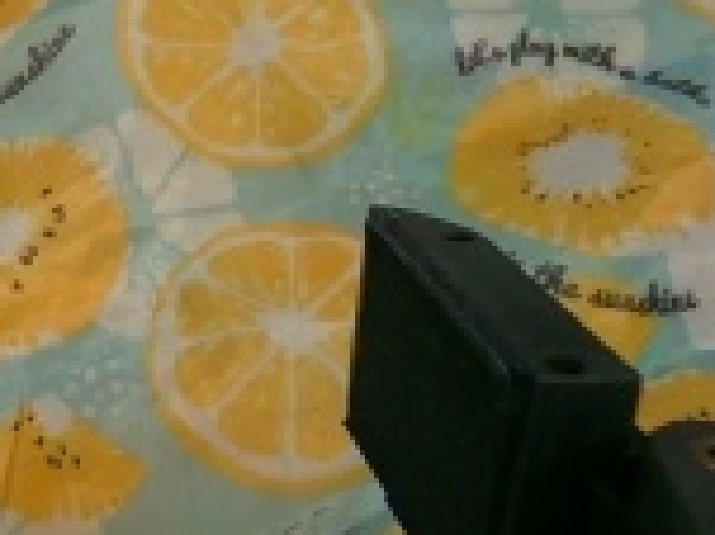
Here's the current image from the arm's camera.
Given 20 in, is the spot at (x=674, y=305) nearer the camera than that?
Yes.

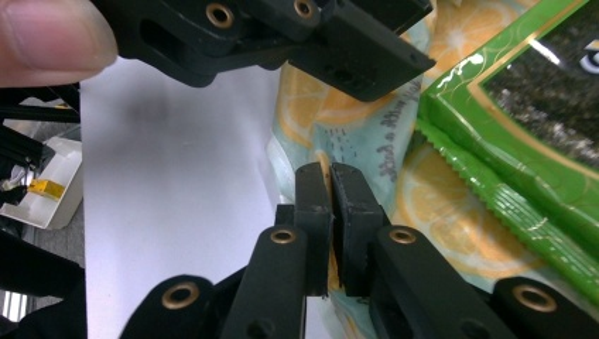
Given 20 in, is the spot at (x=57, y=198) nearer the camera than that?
No.

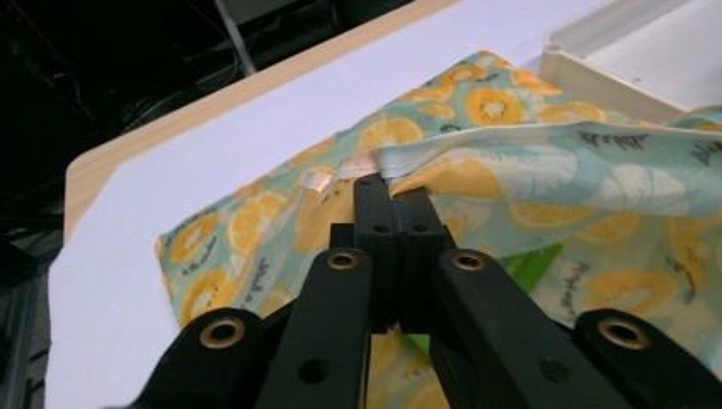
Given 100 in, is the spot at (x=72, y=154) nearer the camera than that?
Yes.

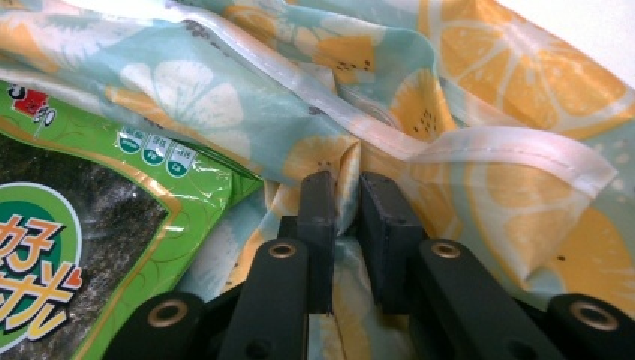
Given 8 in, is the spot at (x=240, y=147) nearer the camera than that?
Yes.

